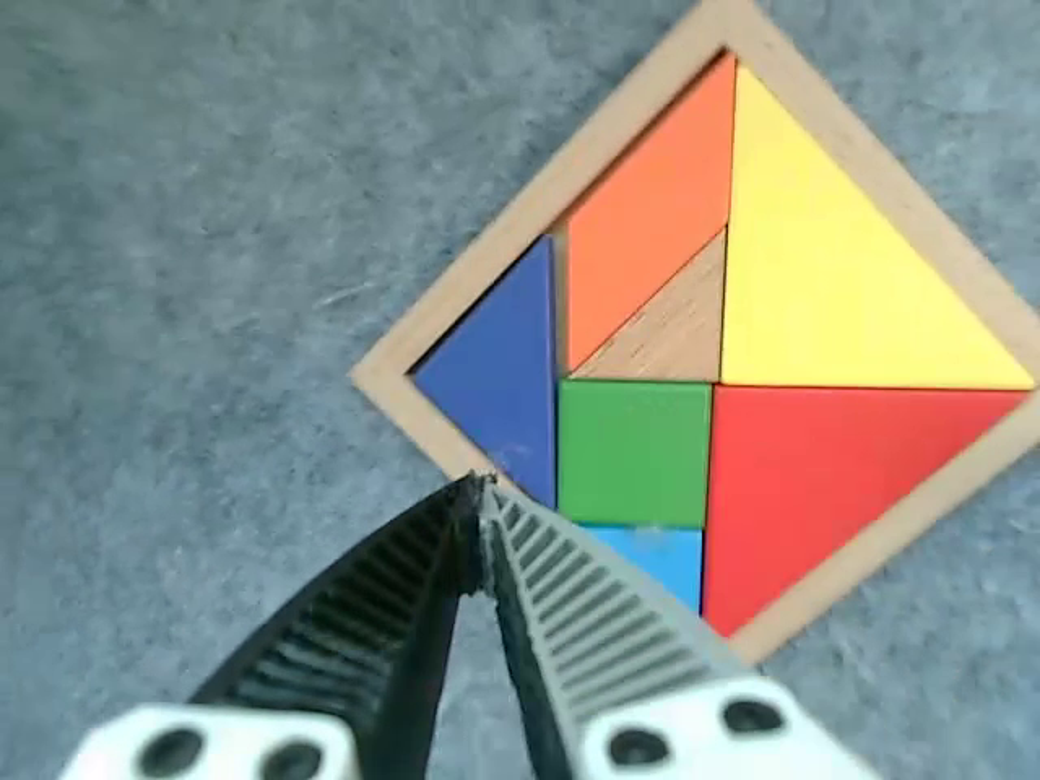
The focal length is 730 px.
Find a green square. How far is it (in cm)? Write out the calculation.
Location: (632, 452)
Endpoints: (558, 451), (708, 456)
Apparent span = sqrt((708 - 558)^2 + (456 - 451)^2) = 150 px
Actual span: about 3.5 cm
Depth = focal length * actual span / apparent span = 730 * 3.5 / 150 = 17.0 cm
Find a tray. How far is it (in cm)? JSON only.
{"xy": [530, 225], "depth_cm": 16.8}
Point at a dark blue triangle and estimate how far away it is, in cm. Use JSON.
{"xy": [506, 366], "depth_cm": 17.5}
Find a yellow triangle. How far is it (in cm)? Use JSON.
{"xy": [845, 259], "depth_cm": 15.9}
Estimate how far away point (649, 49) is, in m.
0.163
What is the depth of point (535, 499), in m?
0.180
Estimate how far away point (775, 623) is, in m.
0.179
